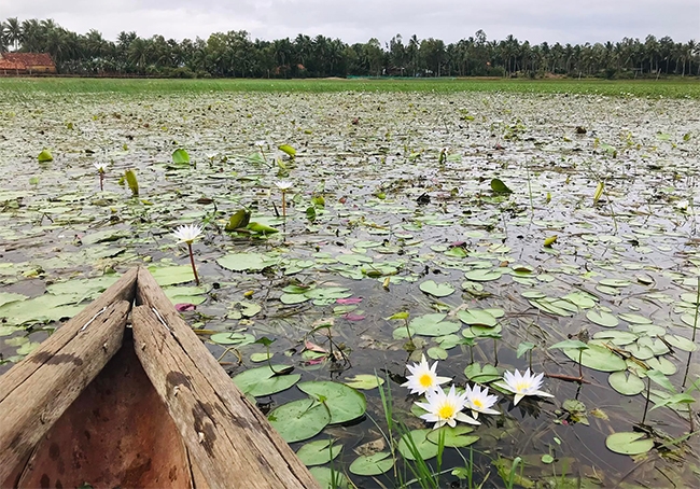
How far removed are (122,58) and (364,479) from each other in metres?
63.9

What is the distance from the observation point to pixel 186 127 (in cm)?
736

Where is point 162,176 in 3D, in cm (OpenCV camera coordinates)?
(-161, -59, 406)

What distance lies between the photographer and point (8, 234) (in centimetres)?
255

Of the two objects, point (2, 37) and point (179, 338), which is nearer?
point (179, 338)

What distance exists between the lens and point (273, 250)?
242 cm

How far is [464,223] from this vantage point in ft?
9.32

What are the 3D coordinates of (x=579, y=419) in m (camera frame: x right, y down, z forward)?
(0.60, 0.45, 1.23)

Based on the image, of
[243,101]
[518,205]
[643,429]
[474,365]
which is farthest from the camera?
[243,101]

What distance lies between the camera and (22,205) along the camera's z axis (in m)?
3.07

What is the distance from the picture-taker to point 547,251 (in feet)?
7.88

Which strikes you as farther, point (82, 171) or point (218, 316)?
point (82, 171)

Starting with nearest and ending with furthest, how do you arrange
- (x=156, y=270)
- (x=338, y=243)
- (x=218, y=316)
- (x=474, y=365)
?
(x=474, y=365), (x=218, y=316), (x=156, y=270), (x=338, y=243)

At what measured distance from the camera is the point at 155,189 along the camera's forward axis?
3.62 m

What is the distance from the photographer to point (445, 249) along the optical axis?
242 cm

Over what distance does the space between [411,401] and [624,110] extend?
38.8 ft

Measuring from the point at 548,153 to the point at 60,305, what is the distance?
16.5 ft

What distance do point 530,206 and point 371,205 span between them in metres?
1.07

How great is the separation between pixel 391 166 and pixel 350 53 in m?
62.8

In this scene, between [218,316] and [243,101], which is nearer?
[218,316]

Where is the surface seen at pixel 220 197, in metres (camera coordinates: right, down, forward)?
(-0.92, -0.33, 3.38)

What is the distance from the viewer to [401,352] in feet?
5.08

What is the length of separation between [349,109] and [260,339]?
10.1 meters
